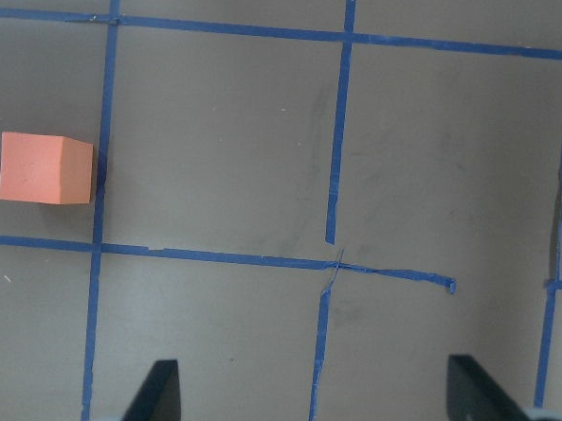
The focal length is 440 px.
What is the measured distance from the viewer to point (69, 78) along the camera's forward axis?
1.485ft

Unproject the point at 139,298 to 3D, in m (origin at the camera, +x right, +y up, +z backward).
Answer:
(-0.150, -0.093, -0.465)

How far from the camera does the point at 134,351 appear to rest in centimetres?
46.8

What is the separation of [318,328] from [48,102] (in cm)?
36.9

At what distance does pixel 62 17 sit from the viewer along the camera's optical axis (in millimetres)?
449

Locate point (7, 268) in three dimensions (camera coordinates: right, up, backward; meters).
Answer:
(-0.291, -0.061, -0.463)

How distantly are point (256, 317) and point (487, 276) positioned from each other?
24.7 cm

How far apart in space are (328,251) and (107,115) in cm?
27.0

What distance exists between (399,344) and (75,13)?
483mm

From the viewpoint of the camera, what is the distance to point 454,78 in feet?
1.484

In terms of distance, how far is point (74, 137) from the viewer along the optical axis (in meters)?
0.456

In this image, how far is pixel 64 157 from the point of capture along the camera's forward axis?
40.4cm

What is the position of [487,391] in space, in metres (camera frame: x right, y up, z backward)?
(0.056, -0.049, -0.120)

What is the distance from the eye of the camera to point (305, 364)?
46.9cm

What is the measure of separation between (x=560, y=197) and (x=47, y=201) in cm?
50.7

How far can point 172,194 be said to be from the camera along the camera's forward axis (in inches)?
18.07

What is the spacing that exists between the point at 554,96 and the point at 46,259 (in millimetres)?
556

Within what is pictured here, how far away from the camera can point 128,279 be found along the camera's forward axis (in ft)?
1.522
